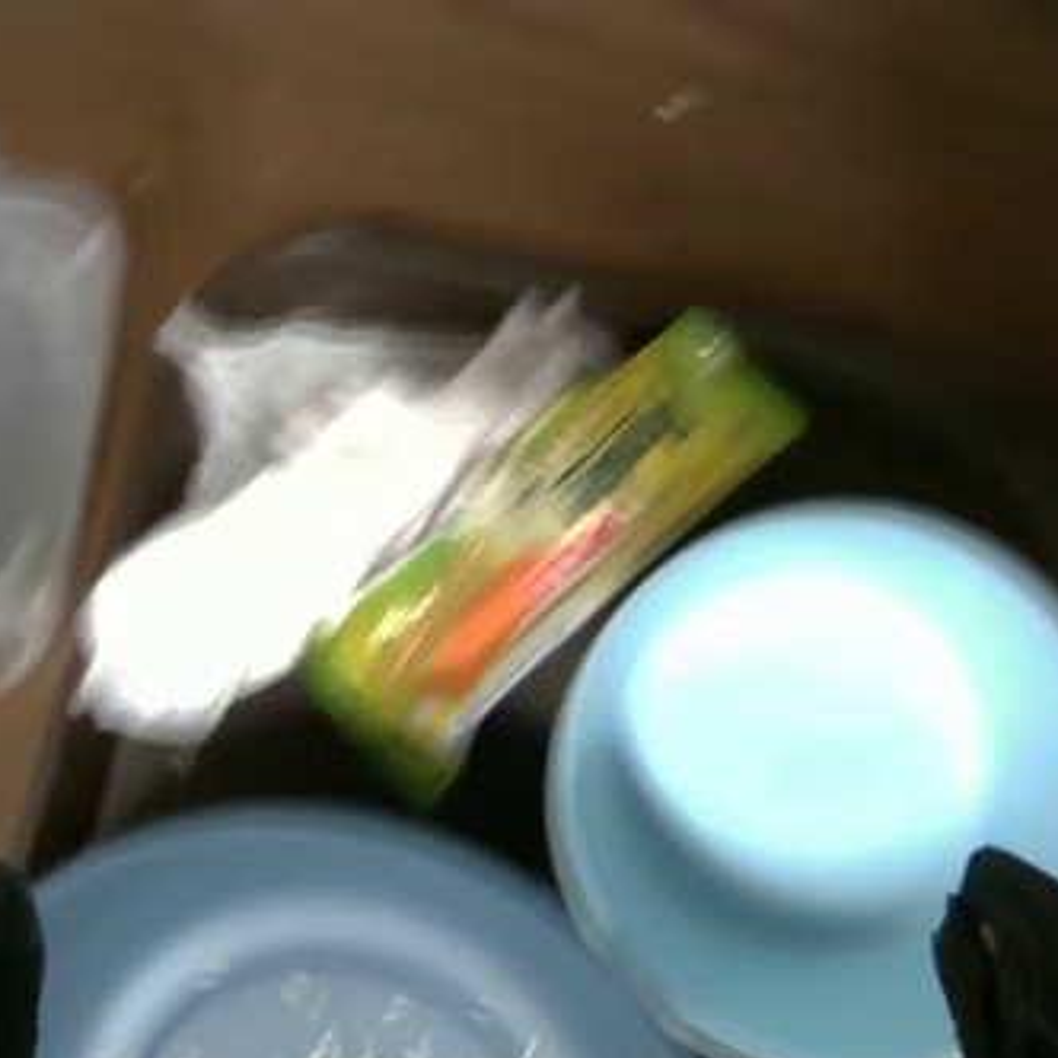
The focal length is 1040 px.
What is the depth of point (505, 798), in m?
0.274
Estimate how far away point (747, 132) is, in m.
0.290
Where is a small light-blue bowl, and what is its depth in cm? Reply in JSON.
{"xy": [842, 718], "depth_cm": 26.3}
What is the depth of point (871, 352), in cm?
27.9
